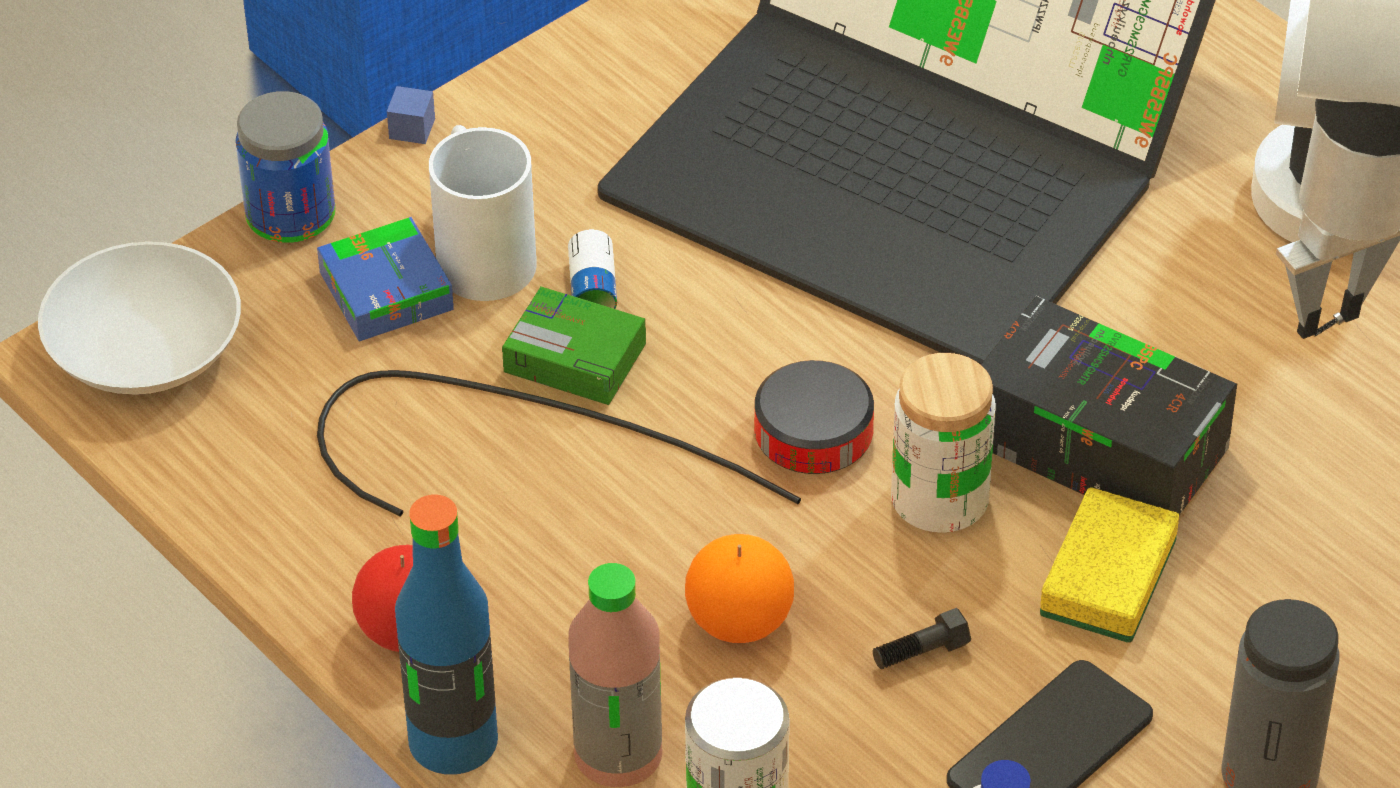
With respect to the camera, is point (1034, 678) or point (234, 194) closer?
point (1034, 678)

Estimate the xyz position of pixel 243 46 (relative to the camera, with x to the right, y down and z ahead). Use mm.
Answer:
(-481, -366, 4194)

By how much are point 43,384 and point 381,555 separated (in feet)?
1.132

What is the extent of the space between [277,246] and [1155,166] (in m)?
0.662

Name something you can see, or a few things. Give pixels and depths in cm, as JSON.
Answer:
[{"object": "can", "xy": [814, 417], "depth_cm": 280.4}, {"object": "battery", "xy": [592, 268], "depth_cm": 290.9}]

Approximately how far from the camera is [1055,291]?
291.8cm

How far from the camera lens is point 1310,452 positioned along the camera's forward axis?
9.269ft

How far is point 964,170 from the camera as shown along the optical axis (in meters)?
3.003

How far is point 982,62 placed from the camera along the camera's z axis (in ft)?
9.994

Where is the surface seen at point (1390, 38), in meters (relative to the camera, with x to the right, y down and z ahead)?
(0.396, -0.204, 2.281)

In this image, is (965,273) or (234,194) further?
(234,194)

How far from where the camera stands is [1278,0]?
13.876 feet

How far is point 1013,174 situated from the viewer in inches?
118.11

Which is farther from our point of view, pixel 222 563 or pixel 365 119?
pixel 365 119

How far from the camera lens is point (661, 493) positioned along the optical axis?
280.4 centimetres

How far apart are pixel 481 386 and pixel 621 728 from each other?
37.7 centimetres

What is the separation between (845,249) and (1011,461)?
0.759ft

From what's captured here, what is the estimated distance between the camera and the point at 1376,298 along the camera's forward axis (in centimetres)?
292.7
